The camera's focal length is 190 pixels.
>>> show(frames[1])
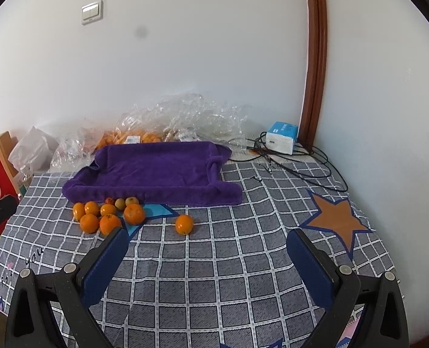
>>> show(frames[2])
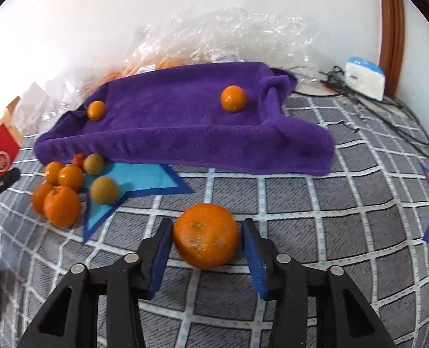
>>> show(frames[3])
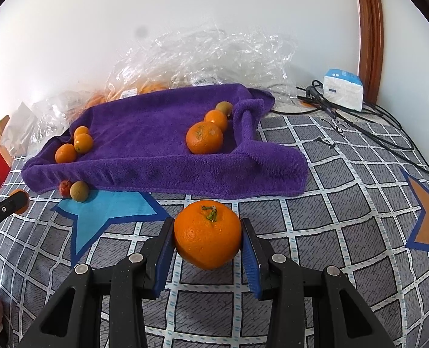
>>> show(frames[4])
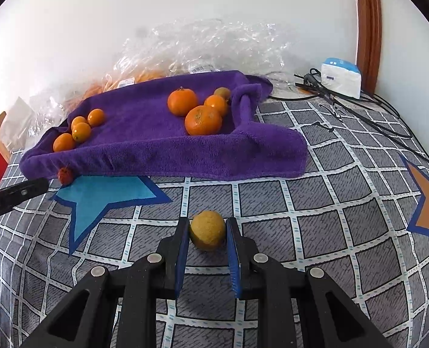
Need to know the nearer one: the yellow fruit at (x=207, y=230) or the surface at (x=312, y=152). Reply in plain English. The yellow fruit at (x=207, y=230) is closer to the camera.
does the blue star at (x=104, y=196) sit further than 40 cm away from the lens No.
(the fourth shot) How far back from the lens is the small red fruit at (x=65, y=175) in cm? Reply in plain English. That's 17.6 cm.
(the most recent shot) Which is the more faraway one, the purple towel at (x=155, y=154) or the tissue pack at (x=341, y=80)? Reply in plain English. The tissue pack is further away.
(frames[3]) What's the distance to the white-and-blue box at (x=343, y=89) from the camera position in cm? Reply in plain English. Depth: 27.4 cm.
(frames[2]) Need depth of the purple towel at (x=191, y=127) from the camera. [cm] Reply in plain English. That's 15.1 cm.
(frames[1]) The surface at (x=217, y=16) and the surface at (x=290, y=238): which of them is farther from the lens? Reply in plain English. the surface at (x=217, y=16)
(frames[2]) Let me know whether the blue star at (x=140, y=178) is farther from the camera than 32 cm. No.
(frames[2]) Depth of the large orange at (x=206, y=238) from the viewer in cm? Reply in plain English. Approximately 9.4 cm.
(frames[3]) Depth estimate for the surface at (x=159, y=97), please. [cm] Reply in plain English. 31.6 cm.
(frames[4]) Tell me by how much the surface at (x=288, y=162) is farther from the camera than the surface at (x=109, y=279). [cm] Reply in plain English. That's about 9.6 cm.
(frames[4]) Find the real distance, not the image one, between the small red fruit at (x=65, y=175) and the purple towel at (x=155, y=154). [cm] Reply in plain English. ~13.1 cm
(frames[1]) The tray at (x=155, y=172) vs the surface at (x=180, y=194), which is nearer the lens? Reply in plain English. Pretty sure it's the surface at (x=180, y=194).
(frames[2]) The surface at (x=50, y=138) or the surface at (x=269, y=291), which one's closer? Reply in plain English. The surface at (x=269, y=291) is closest.
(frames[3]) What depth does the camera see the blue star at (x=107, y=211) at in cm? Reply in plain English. About 16.7 cm.
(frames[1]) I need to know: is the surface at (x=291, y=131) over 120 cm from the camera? No.
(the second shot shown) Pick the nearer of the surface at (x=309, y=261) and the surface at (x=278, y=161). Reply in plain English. Should be the surface at (x=309, y=261).
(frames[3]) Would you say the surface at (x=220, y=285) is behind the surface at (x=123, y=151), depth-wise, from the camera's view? No.
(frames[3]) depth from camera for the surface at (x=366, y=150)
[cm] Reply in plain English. About 19.4 cm from the camera.
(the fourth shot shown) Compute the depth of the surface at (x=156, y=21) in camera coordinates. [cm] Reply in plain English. Roughly 33.4 cm from the viewpoint.
